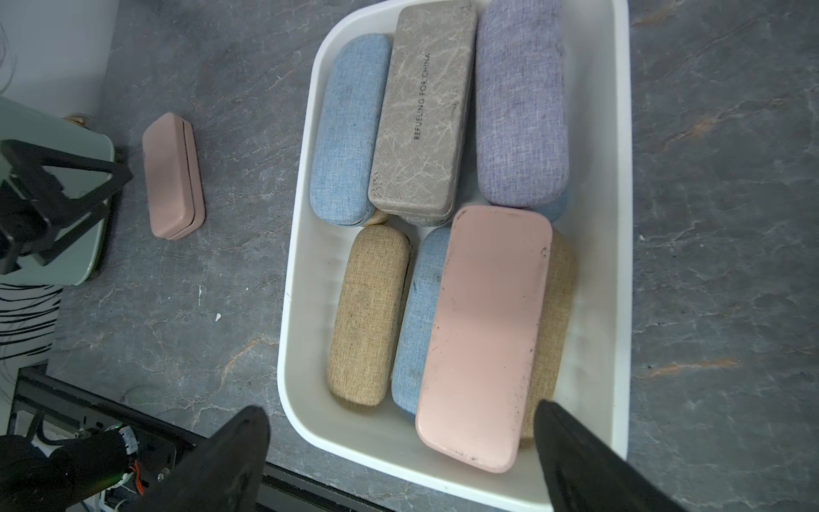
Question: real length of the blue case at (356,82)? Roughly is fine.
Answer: 16 cm or so.

